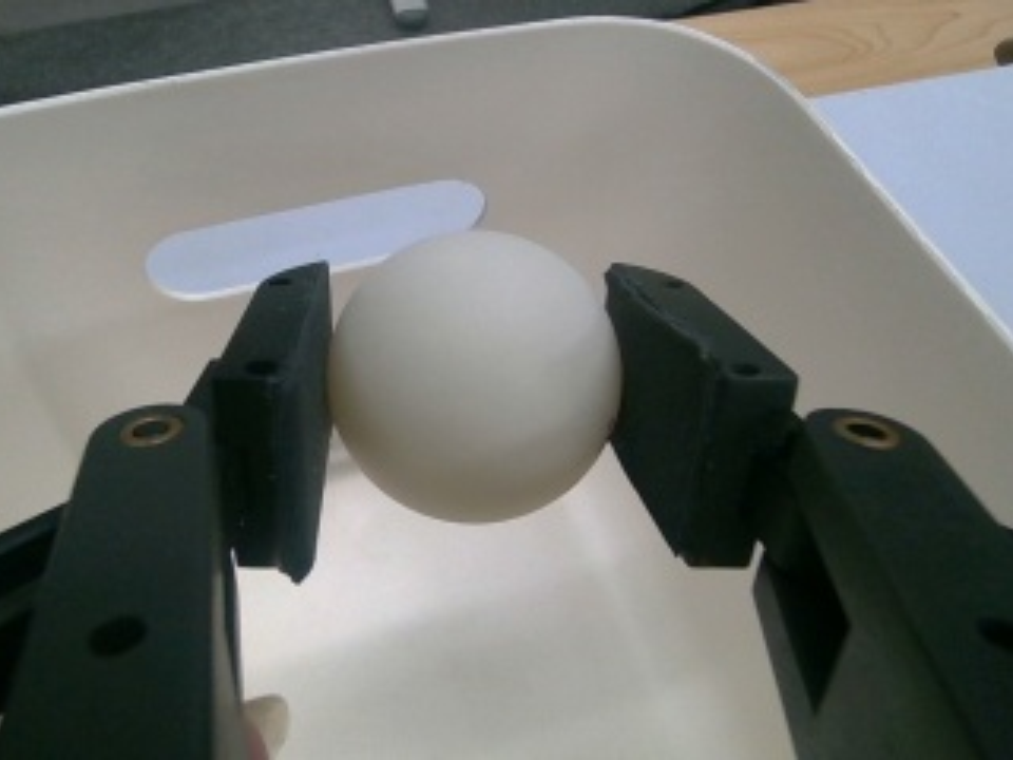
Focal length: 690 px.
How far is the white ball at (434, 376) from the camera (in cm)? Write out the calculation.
Real size ≈ 4.3 cm
Edges: (330, 376), (618, 376)
Size in pixels = 618 - 330 = 288 px
Distance from the camera = focal length · real size / size in pixels = 690 · 4.3 / 288 = 10.3 cm
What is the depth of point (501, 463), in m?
0.097
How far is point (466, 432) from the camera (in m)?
0.095
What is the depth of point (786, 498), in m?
0.078
